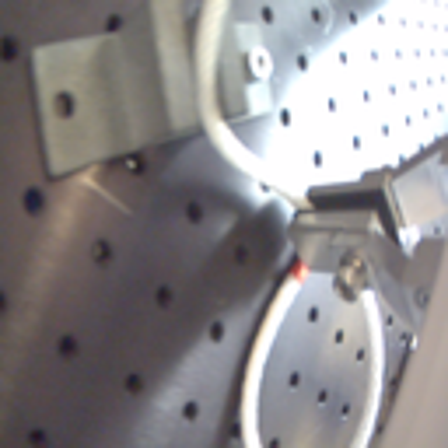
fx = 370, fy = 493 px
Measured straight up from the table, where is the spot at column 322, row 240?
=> About 3.1 cm.
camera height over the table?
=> About 10.8 cm.
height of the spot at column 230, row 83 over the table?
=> About 2.8 cm.
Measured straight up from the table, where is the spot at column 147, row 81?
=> About 2.0 cm.
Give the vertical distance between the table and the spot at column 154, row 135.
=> About 1.9 cm.
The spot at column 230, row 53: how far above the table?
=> About 2.8 cm.
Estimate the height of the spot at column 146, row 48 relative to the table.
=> About 2.2 cm.
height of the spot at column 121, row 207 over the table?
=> About 0.0 cm.
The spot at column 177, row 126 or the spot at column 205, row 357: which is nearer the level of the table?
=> The spot at column 205, row 357.
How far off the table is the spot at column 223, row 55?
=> About 2.8 cm.
